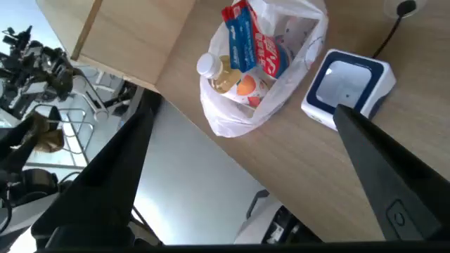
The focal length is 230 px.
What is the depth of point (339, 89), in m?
0.342
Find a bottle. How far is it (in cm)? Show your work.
Location: (242, 87)
Endpoints: (221, 93), (237, 69)
Size in the image = sqrt((237 - 221)**2 + (93 - 69)**2) = 29 px
Physical size ~ 5.0 cm
Depth = focal length * physical size / size in the image = 230 * 5.0 / 29 = 39.7 cm
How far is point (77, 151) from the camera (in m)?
2.797
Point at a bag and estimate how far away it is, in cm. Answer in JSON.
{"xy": [278, 20], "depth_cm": 48.1}
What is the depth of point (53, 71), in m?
1.481
